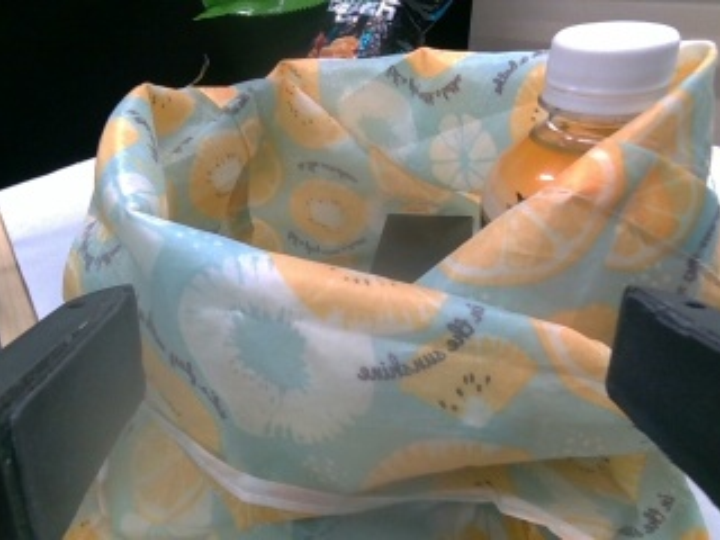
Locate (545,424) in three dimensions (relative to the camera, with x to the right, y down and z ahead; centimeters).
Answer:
(4.2, 3.5, 11.2)

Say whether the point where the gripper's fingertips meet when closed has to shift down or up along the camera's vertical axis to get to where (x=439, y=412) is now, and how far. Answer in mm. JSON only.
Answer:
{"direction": "down", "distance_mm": 26}

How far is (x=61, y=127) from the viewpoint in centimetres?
109.6

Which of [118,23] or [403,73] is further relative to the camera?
[118,23]

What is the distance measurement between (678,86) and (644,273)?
0.05 m

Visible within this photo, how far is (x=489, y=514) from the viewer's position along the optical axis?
142 mm

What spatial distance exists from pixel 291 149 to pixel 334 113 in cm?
2.9

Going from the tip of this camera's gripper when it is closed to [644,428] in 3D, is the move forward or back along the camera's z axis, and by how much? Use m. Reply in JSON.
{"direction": "back", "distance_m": 0.028}

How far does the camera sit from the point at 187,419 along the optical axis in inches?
5.04

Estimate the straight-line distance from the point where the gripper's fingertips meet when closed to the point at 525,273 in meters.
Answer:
0.04

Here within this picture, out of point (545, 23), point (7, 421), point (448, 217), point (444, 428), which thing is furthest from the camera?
point (545, 23)

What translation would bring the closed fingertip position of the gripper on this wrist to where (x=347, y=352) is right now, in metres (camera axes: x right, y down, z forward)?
(-0.005, 0.012, -0.004)

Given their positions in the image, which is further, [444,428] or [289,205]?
[289,205]

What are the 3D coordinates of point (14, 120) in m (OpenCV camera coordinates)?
(-0.784, -0.340, 1.055)

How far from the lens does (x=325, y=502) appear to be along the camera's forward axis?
0.12m

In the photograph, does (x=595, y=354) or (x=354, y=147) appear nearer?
(x=595, y=354)

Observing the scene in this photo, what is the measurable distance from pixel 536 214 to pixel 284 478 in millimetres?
90

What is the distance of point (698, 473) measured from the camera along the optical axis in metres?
0.07

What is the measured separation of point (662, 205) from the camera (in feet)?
0.40

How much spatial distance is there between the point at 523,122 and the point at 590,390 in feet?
0.37

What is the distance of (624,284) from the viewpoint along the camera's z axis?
126 millimetres

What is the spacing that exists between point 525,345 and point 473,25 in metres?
1.82

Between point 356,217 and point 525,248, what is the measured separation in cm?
15.4

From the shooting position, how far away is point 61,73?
104.9 centimetres

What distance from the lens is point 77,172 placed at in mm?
531

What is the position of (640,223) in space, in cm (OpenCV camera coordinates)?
(6.8, -1.1, 12.3)

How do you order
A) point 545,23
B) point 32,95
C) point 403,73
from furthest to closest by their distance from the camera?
point 545,23, point 32,95, point 403,73
